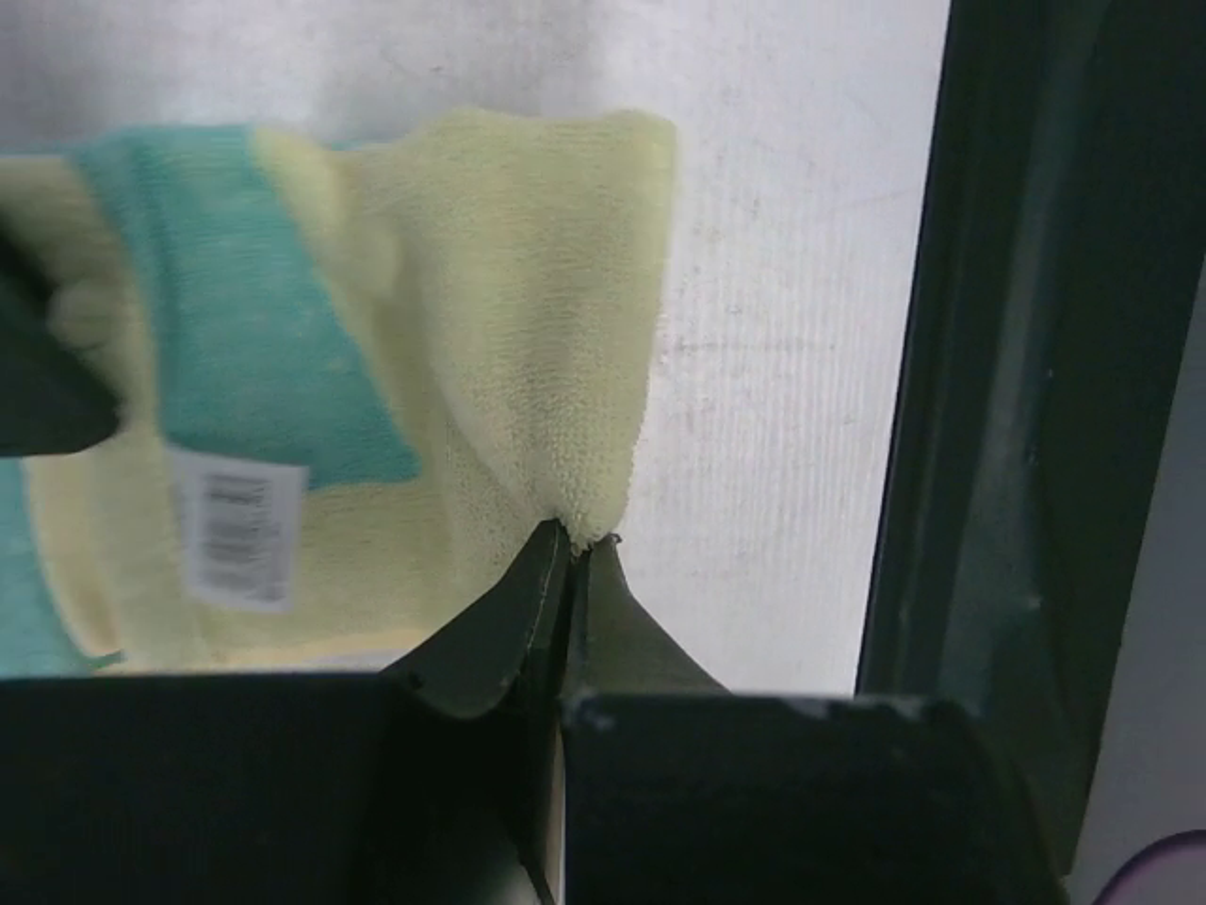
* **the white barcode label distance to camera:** 16.7 centimetres
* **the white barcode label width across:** 2.5 centimetres
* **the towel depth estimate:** 16.5 centimetres
